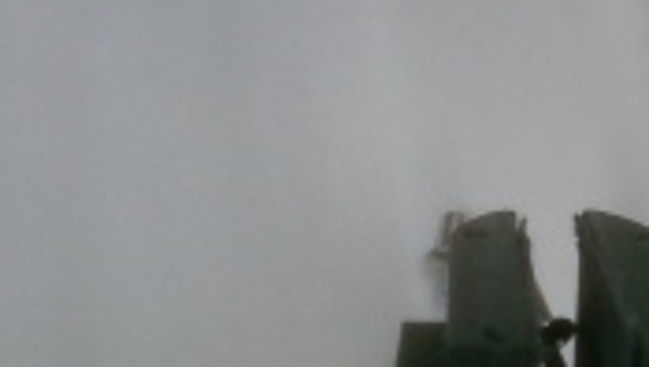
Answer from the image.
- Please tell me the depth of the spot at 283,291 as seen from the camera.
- The camera is 16.0 centimeters from the spot at 283,291.
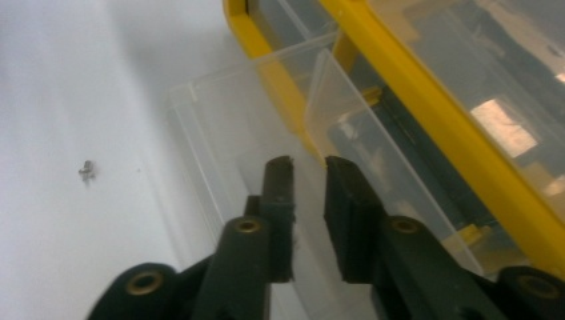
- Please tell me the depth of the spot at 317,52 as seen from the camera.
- The camera is 13.9 centimeters from the spot at 317,52.
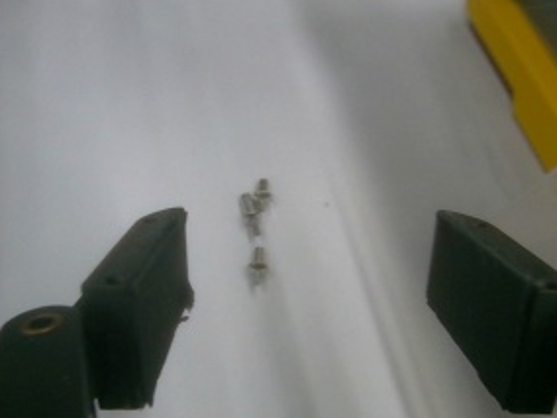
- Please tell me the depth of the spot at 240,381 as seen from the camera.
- The camera is 16.2 centimeters from the spot at 240,381.
